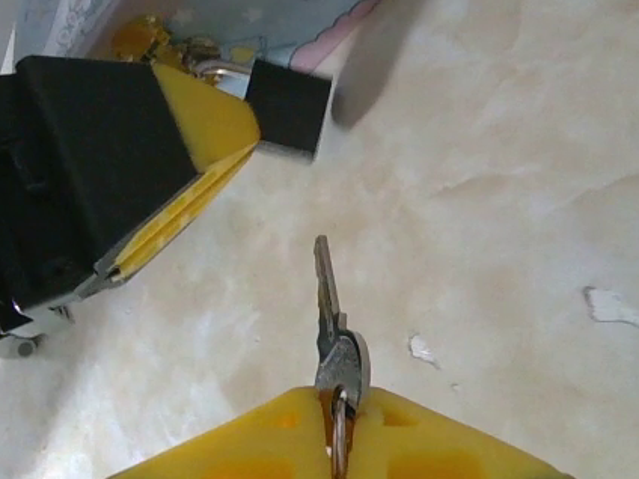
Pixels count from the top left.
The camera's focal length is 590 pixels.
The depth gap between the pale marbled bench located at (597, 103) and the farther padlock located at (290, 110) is 6 centimeters.
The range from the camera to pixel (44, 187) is 15 centimeters.
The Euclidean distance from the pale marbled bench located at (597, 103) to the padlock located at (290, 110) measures 10 centimeters.
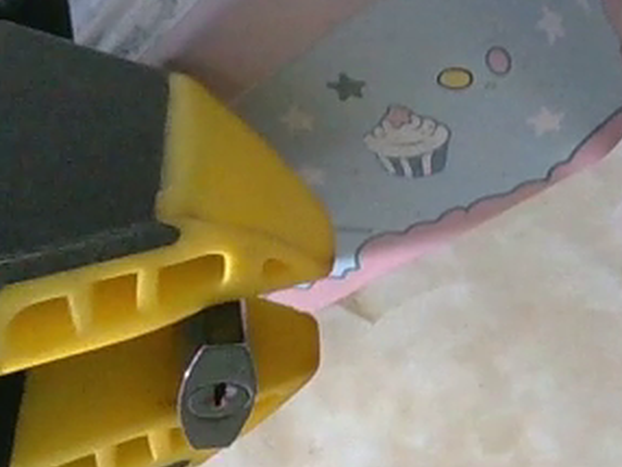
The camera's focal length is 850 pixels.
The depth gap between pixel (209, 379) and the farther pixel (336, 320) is 10 centimeters.
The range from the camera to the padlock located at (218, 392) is 15 centimeters.
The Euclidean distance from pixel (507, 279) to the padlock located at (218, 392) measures 10 centimeters.
